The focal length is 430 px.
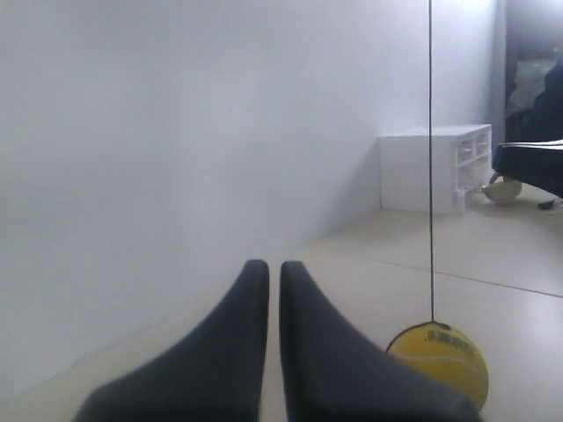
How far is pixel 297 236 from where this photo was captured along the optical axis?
1025 mm

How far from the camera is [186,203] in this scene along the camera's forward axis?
76.4 cm

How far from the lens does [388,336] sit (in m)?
0.66

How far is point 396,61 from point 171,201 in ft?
2.70

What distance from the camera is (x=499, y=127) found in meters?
1.95

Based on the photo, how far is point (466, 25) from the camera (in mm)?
1597

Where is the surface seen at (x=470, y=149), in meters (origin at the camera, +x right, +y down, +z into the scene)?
(0.522, -0.116, 1.196)

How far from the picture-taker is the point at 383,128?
125.0cm

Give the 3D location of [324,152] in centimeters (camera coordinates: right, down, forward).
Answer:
(10.8, -9.5, 105.2)

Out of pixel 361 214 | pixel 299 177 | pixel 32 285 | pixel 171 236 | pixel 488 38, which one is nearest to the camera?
pixel 32 285

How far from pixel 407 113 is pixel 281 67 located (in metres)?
0.60

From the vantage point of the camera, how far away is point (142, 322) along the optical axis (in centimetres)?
72.6

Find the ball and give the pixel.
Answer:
(442,360)

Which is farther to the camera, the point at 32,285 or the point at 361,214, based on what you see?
the point at 361,214

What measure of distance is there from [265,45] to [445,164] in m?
0.61

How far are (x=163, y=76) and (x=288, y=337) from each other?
2.191ft

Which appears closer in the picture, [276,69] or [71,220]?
[71,220]

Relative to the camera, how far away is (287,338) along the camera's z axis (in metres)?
0.09
